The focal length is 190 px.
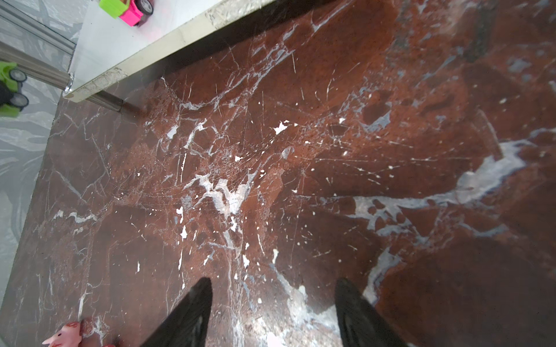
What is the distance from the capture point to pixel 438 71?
124 millimetres

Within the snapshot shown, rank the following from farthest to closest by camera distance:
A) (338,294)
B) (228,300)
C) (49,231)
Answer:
(49,231) > (228,300) > (338,294)

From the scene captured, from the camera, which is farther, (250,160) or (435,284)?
(250,160)

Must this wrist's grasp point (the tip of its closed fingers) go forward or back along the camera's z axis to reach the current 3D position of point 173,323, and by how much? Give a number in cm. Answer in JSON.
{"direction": "back", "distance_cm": 2.8}

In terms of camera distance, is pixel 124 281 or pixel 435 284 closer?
pixel 435 284

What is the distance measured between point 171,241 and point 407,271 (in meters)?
0.213

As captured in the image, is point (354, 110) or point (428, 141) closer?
point (428, 141)

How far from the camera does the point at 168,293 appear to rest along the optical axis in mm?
201

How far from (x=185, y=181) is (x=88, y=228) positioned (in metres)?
0.229

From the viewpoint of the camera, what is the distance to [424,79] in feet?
0.417

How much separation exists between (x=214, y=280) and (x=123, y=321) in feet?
0.484

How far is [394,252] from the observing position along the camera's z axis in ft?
0.384

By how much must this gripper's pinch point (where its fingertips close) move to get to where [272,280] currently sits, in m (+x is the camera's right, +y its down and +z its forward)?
(0.003, 0.025, 0.056)

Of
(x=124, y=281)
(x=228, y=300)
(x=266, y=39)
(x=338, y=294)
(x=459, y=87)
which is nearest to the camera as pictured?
(x=338, y=294)

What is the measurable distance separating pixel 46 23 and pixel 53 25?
0.016 meters

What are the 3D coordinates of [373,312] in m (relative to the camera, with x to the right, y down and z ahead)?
(0.037, 0.046, 0.070)

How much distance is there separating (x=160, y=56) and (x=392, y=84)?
20.8 centimetres

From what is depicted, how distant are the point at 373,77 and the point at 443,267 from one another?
12.1 centimetres

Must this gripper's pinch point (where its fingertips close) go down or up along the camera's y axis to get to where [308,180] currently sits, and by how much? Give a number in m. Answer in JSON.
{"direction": "up", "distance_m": 0.046}

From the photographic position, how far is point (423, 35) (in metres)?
0.133

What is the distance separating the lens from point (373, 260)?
0.398ft

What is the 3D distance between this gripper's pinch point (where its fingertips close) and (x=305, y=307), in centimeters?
5.9

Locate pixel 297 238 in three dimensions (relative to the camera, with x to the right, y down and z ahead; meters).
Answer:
(0.021, 0.045, 0.147)

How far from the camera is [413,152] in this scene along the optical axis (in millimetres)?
122

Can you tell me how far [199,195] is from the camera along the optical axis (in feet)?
0.677

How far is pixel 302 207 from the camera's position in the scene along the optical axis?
5.90 inches

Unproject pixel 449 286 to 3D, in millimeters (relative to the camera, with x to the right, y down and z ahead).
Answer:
(94, 55, 103)
